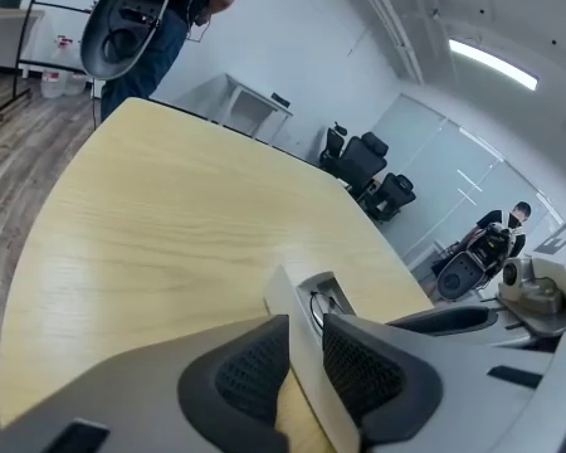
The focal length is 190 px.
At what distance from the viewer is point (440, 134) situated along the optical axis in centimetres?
251.9

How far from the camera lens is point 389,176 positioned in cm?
251.3

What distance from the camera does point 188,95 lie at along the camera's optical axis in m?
2.090

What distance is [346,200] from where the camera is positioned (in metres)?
0.535

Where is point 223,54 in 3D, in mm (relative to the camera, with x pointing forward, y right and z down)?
(1883, -814, -2144)

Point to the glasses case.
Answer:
[311,302]

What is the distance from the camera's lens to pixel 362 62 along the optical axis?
2532mm

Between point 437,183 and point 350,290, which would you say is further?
point 437,183

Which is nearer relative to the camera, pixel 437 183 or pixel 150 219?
pixel 150 219

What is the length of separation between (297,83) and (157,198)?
10.609 feet

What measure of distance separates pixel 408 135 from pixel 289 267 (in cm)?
405.1

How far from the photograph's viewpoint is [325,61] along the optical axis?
2.371 metres

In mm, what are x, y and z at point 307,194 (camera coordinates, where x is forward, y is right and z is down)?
(396, 51, -68)

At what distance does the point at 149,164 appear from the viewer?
20.3cm

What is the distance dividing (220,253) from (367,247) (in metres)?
0.312

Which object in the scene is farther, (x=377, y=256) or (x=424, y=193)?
(x=424, y=193)

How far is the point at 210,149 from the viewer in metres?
0.307

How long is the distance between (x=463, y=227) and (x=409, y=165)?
145.8 centimetres
